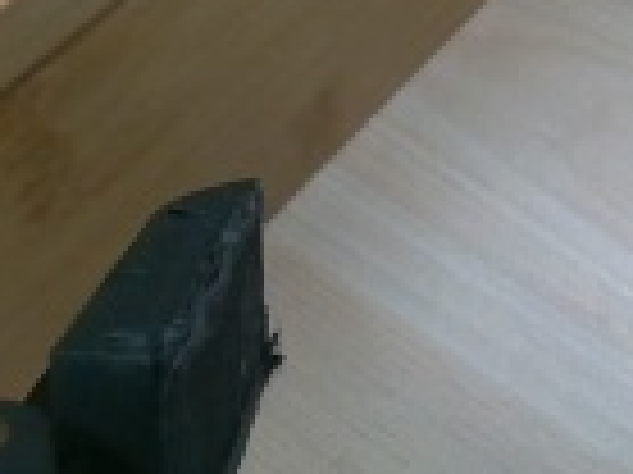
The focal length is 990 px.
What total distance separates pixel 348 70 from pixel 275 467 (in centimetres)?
7.4

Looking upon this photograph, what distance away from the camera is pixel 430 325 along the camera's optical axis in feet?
0.601

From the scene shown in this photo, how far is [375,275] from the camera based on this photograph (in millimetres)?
189

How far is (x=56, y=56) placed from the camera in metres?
0.124

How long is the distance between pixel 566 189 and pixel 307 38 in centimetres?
6.4

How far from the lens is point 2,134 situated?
0.124m

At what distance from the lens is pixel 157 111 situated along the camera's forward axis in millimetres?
147

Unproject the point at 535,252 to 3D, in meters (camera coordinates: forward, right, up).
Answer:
(0.189, 0.043, -0.003)

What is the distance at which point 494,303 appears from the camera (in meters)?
0.185

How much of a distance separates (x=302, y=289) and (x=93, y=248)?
5.0 cm

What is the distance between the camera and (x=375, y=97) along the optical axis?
20.5cm

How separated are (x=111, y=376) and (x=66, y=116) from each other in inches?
2.69

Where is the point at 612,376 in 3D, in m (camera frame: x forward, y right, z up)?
(0.176, 0.054, -0.025)

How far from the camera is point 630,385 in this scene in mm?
175

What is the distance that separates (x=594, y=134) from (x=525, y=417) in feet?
0.212

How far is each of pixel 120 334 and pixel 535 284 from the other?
0.415 ft

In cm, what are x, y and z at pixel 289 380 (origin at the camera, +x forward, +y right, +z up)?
(18.0, -0.4, -2.5)

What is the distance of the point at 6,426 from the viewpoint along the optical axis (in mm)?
69
